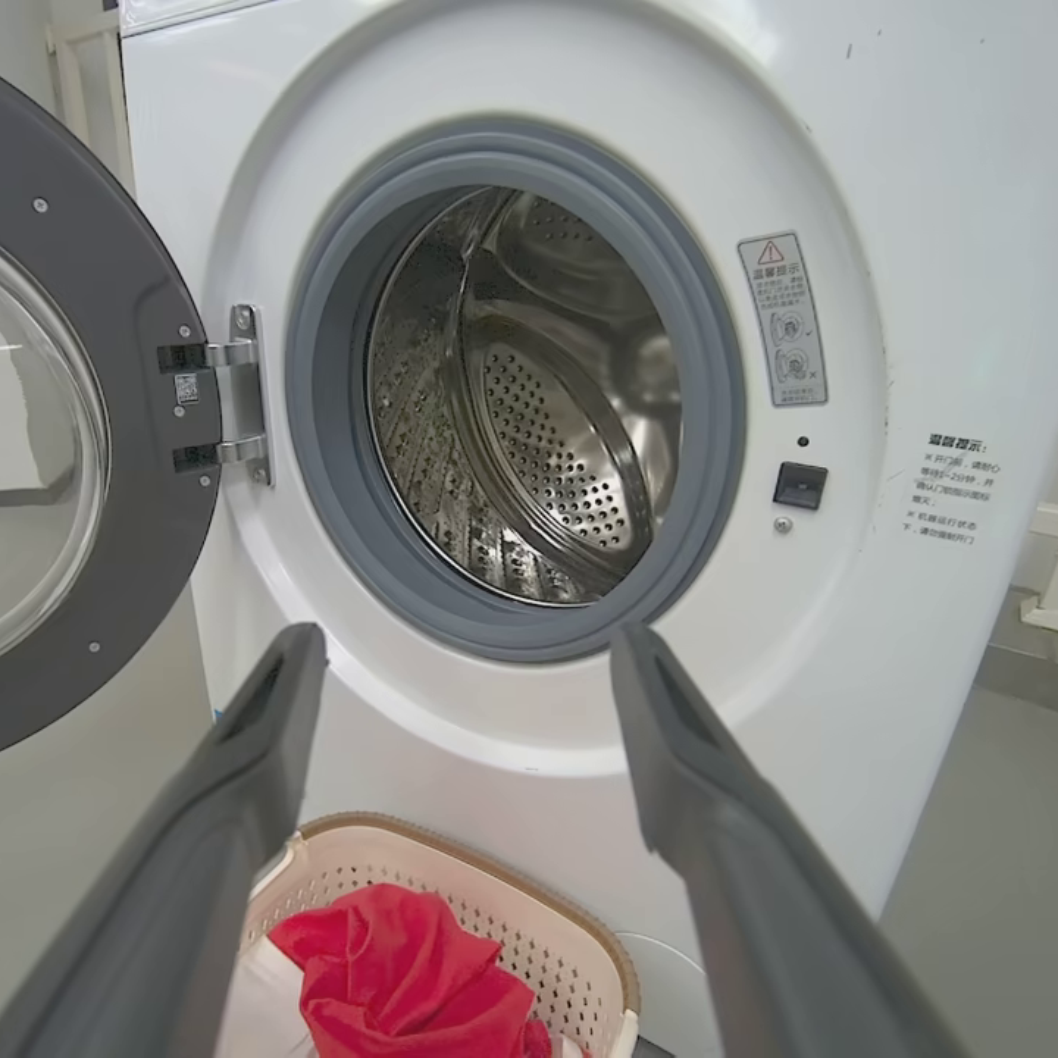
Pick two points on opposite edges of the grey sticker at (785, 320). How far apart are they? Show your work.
Physical size ≈ 8.3 cm
Endpoints: (768, 237), (804, 406)
Apparent size = √((804 − 768)² + (406 − 237)²) = 173 px
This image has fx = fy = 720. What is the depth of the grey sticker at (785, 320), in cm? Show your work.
Distance from the camera = focal length × physical size / apparent size = 720 × 8.3 / 173 = 34.5 cm
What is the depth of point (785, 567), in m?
0.389
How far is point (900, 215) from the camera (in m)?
0.295
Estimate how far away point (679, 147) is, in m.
0.348
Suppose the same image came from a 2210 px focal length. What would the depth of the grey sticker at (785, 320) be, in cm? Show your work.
Distance from the camera = focal length × physical size / apparent size = 2210 × 8.3 / 173 = 106.0 cm
